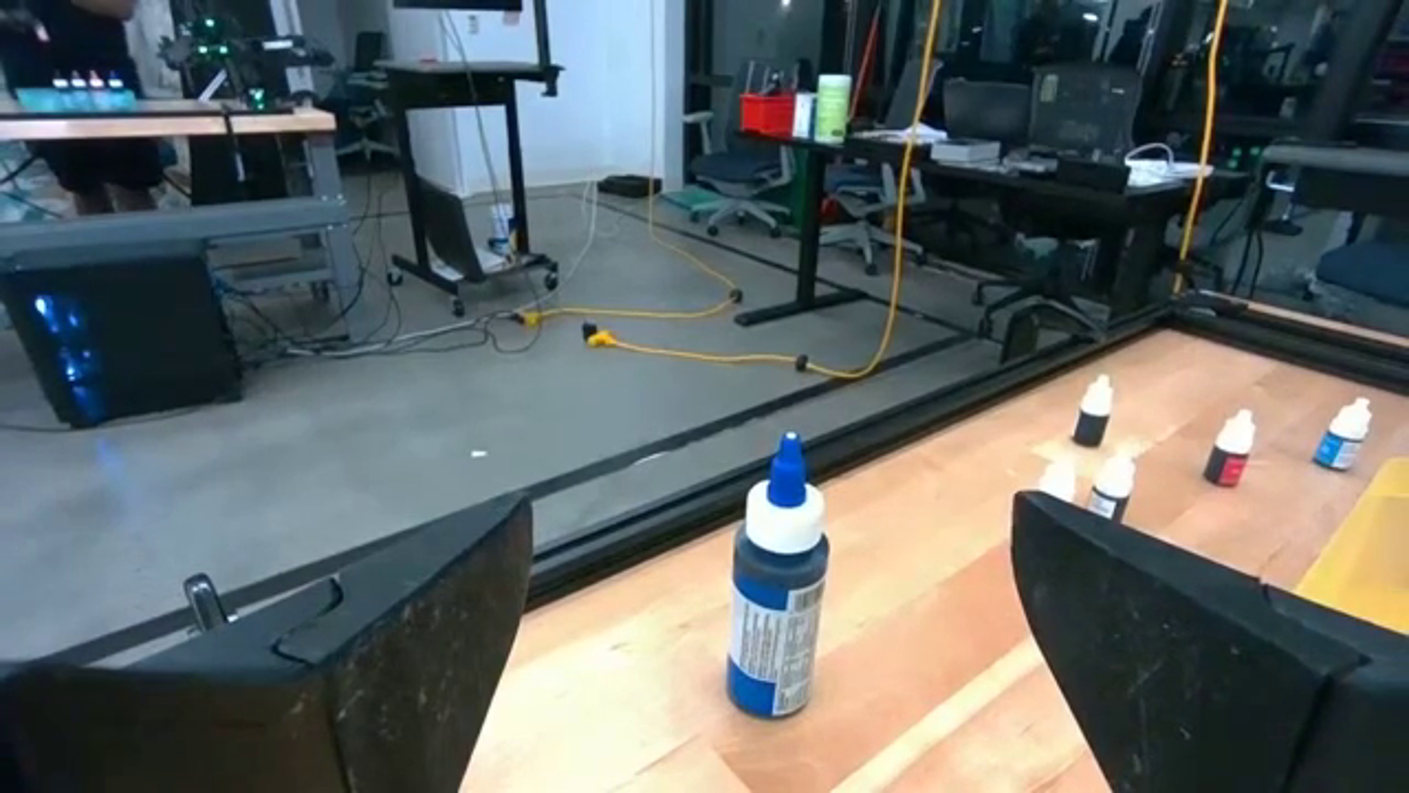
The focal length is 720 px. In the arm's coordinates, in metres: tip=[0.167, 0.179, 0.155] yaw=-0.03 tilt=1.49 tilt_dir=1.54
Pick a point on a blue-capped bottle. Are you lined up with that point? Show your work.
Blue-capped bottle: pixel (780, 542)
Going straight down, the gripper lands: below the picture
Error right in the picture ≈ 0.018 m
Error up in the picture ≈ 0.112 m
Picture right, in the arm's axes = (cos(yaw), sin(yaw)) = (cos(-0.03), sin(-0.03)) = (1.000, -0.030)
Picture up, in the arm's axes = (-sin(yaw), cos(yaw)) = (0.030, 1.000)
Move = error right × picture right + error up × picture up = 0.018 × (1.000, -0.030) + 0.112 × (0.030, 1.000) = (0.021, 0.111) m
New position = tip + move = (0.167, 0.179) + (0.021, 0.111) = (0.188, 0.290) m
Distance to move = √(0.021² + 0.111²) = 0.113 m
Lined up (within 0.02 m)? 0.113 ≥ 0.02, so no
